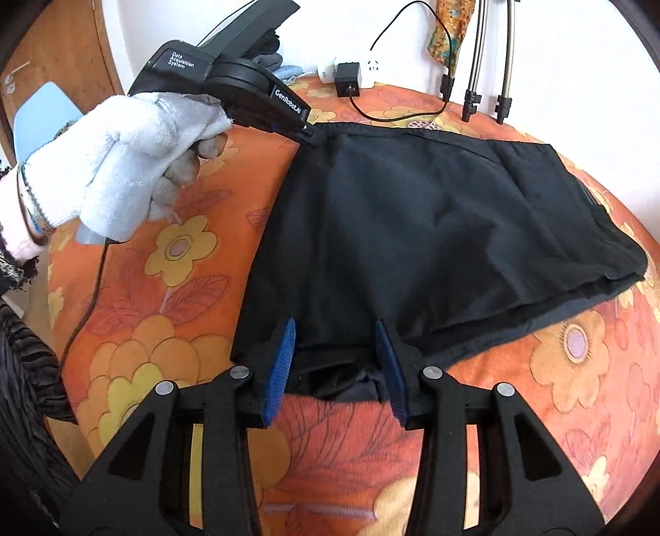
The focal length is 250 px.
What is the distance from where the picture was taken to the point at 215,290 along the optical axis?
152 millimetres

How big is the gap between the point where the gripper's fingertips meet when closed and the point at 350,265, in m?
0.039

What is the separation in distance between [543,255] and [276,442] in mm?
208

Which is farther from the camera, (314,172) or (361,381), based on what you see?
(314,172)

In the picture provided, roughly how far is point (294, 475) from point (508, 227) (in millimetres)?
208

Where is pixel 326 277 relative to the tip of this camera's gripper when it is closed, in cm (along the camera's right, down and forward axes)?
(-0.3, -2.7, 1.5)

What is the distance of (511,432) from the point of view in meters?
0.044

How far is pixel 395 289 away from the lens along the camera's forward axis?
0.137 meters

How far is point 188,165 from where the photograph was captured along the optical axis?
0.143 metres

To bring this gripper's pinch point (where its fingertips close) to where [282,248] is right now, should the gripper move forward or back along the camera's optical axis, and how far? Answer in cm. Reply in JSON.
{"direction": "forward", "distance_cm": 2.8}

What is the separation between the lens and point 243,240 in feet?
0.579

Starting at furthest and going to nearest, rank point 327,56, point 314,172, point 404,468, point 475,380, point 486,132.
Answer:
point 327,56 > point 486,132 > point 314,172 > point 475,380 > point 404,468

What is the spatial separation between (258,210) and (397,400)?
16.9 cm

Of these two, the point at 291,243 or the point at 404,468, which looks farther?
the point at 291,243

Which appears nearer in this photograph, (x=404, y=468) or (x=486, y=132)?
(x=404, y=468)

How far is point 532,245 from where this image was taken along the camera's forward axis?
5.66 inches

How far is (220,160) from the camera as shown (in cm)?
24.7

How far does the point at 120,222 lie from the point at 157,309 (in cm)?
6.5

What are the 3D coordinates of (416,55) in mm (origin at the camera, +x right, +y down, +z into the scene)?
(157, -365, 322)

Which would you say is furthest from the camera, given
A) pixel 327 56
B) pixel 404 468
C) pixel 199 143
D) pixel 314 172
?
pixel 327 56

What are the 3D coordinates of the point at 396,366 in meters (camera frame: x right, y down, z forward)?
(0.024, 0.038, 0.083)

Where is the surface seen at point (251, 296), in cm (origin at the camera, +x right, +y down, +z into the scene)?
(-4.5, 2.1, 14.2)

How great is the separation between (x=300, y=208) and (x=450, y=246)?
0.105m

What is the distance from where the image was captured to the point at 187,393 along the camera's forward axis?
69mm

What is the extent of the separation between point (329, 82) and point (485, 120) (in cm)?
29.9

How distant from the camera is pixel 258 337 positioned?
0.127 meters

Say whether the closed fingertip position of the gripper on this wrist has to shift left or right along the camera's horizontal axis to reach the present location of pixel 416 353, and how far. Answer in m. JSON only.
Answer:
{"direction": "right", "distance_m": 0.032}
